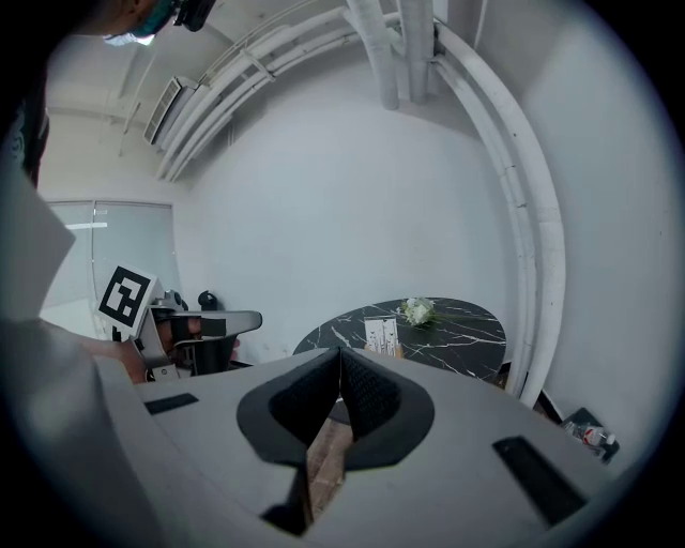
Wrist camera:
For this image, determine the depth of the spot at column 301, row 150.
42 inches
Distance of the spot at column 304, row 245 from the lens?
46 inches
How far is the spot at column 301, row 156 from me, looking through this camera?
43 inches
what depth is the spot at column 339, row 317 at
36 inches
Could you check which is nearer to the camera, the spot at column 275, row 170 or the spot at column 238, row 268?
the spot at column 275, row 170
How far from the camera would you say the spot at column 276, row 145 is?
46 inches
